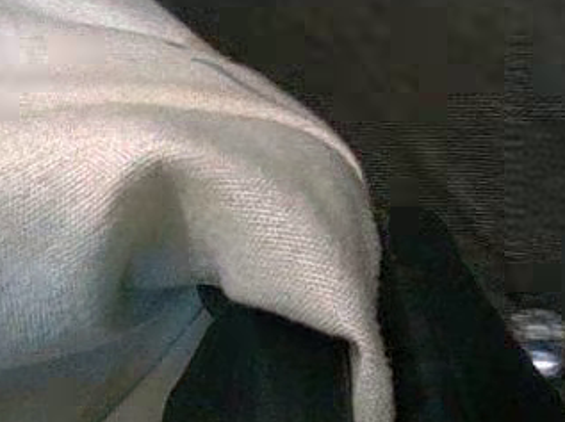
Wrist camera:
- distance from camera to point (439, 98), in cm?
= 18.1
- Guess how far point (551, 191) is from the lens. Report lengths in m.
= 0.160
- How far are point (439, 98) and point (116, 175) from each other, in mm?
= 130
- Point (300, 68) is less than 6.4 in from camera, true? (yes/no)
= No
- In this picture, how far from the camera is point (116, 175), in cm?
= 6.6
